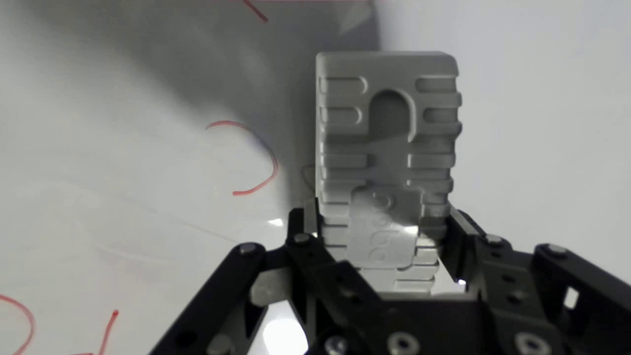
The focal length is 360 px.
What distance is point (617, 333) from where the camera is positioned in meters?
0.10

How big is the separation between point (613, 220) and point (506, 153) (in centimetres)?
10.0

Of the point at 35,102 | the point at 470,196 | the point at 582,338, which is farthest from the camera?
the point at 470,196

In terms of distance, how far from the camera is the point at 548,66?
206 millimetres

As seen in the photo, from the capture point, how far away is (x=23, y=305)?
184mm

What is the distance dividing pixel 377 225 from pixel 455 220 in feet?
0.10

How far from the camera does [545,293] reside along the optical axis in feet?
0.39

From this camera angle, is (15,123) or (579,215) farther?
(579,215)

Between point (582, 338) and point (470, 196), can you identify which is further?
point (470, 196)

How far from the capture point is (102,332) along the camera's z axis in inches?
7.67

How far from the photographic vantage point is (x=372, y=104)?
0.443ft

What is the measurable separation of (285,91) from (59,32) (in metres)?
0.10

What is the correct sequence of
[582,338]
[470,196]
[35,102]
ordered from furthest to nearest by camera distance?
[470,196] > [35,102] > [582,338]

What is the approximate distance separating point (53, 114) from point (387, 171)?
0.15m

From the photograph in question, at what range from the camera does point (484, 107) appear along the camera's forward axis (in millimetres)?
206

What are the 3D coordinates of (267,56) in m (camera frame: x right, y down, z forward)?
(-0.024, -0.060, 0.176)

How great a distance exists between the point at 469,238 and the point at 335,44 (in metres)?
0.11

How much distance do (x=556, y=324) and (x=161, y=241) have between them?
0.580 feet

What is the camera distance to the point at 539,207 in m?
0.23

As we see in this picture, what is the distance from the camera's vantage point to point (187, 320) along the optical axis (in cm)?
8.8

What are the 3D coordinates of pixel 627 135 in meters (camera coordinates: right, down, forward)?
(0.197, -0.027, 0.227)

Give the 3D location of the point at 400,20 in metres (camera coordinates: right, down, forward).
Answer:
(0.043, -0.081, 0.184)

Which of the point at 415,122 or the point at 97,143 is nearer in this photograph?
the point at 415,122
